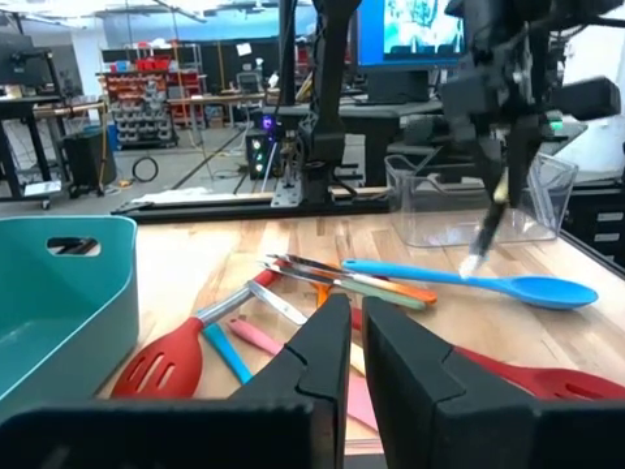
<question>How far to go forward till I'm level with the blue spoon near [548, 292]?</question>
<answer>0.327 metres</answer>
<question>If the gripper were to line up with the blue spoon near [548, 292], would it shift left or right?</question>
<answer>right</answer>
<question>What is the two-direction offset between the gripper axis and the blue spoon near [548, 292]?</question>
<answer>right by 0.251 metres and down by 0.163 metres</answer>
